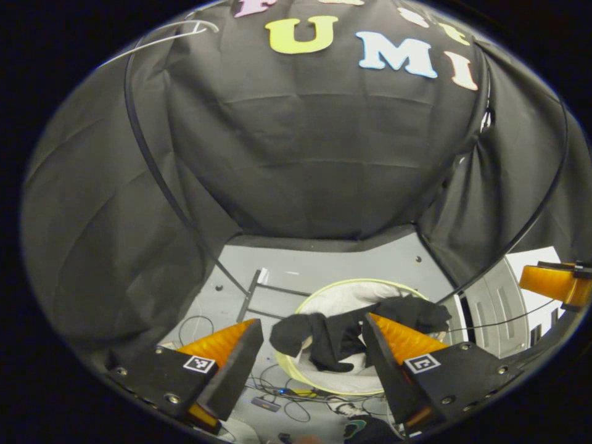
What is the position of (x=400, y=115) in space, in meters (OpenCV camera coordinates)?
(0.382, -0.462, 0.564)

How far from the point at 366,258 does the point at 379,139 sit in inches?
26.48

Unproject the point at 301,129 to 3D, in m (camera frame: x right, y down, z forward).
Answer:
(0.017, -0.420, 0.707)

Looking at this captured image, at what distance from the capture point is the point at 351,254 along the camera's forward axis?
1016 mm

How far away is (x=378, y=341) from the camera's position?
0.101 meters

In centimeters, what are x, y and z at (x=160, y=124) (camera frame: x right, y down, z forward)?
(-64.5, -51.6, 64.8)

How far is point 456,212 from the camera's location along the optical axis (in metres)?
0.834

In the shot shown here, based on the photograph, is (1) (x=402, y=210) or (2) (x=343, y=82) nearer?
(2) (x=343, y=82)

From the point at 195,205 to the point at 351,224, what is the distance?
2.769 feet

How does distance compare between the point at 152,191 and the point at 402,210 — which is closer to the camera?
the point at 152,191

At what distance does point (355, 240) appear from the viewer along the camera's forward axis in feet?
3.561

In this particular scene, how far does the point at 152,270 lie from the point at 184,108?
860mm

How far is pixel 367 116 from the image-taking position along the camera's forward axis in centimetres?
60.8

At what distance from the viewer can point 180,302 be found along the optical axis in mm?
863

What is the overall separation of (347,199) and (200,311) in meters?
1.023

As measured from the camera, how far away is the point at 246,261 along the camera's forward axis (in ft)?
3.589

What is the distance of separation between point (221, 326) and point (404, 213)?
118.1 cm

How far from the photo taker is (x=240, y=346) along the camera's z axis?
0.334 feet

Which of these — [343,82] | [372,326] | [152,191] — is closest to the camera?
[372,326]

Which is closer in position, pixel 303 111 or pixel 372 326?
pixel 372 326

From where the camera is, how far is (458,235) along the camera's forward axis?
0.797 meters

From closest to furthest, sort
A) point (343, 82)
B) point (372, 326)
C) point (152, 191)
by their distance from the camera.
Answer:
1. point (372, 326)
2. point (343, 82)
3. point (152, 191)

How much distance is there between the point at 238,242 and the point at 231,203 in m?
0.306
